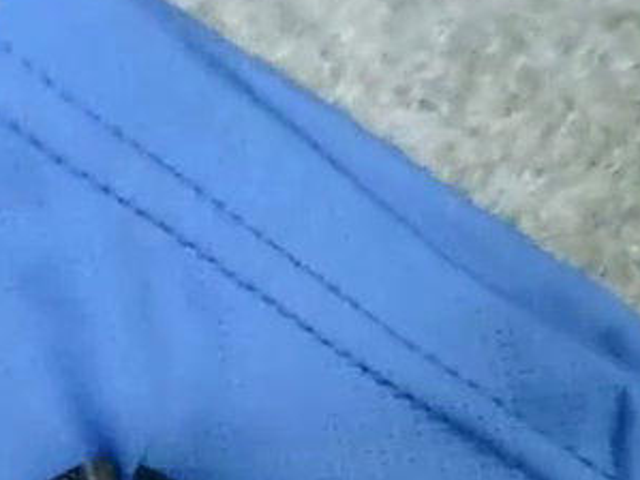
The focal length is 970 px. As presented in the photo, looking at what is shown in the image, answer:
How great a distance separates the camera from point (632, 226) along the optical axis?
13.6cm

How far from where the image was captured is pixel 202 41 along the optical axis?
115mm

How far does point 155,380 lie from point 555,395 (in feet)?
0.170

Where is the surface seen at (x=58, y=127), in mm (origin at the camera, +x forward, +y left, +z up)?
(110, 30, 13)

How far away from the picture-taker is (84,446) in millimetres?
116

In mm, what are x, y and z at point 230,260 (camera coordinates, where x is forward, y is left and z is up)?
(117, 11, -2)

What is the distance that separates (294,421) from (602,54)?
0.059 metres

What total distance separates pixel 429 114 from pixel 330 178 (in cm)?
1.5

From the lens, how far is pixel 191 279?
0.381 feet

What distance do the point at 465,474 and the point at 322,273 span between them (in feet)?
0.108

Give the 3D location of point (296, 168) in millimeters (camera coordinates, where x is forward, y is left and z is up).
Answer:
(119, 3, 9)

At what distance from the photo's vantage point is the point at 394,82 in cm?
12.4

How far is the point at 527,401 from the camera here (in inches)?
5.11

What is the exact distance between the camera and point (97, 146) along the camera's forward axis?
112 millimetres

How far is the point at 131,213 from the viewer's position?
113 millimetres

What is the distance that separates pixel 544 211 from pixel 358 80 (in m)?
0.030

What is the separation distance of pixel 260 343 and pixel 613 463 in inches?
1.99

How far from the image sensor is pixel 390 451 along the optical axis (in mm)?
125
